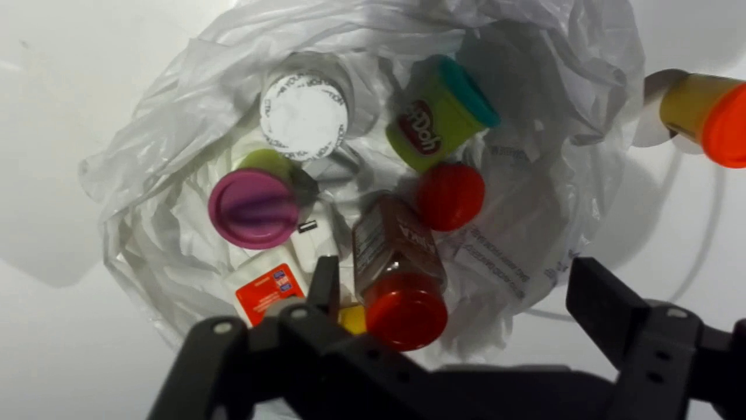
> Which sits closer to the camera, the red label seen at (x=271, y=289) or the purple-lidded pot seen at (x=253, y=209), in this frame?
The purple-lidded pot
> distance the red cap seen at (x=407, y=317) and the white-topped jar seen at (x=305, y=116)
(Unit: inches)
4.4 in
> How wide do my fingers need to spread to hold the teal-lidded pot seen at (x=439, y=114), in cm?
5.8 cm
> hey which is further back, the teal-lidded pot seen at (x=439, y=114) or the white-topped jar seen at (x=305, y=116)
The teal-lidded pot
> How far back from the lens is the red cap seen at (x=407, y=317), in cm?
22.2 cm
